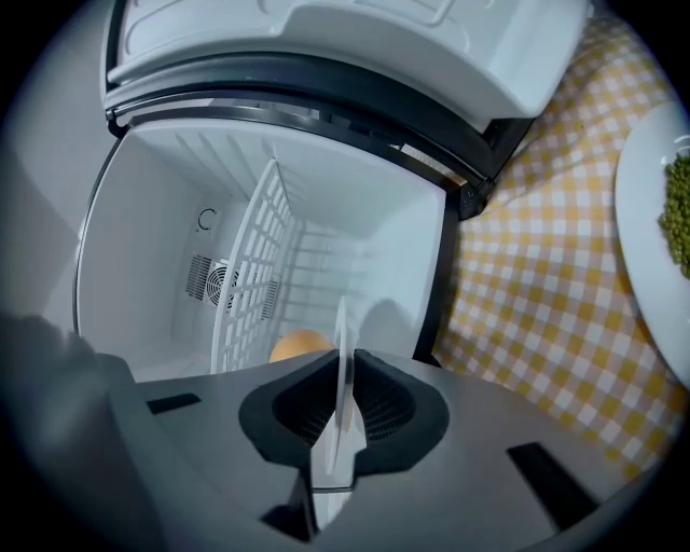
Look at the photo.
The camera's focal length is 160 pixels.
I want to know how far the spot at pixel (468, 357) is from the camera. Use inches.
around 4.7 inches
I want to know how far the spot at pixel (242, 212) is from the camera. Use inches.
around 11.4 inches
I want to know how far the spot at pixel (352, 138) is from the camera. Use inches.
around 4.7 inches
